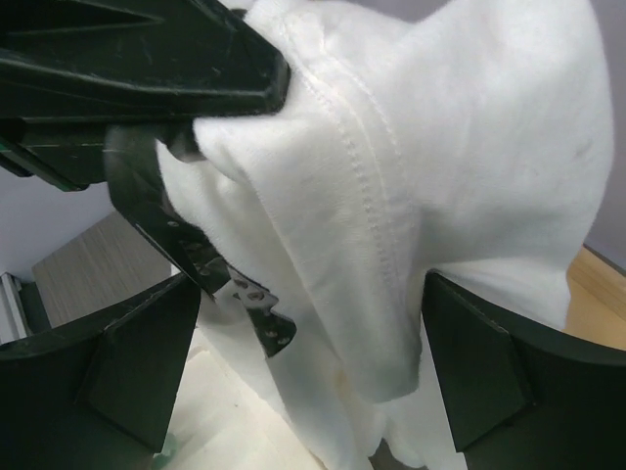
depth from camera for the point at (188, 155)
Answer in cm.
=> The depth is 8.6 cm.
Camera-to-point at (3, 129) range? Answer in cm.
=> Estimated at 10.0 cm.
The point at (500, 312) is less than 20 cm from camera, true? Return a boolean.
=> true
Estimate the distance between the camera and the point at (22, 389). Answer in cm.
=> 6.1 cm.
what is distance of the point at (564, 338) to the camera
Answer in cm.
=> Depth: 8.4 cm.
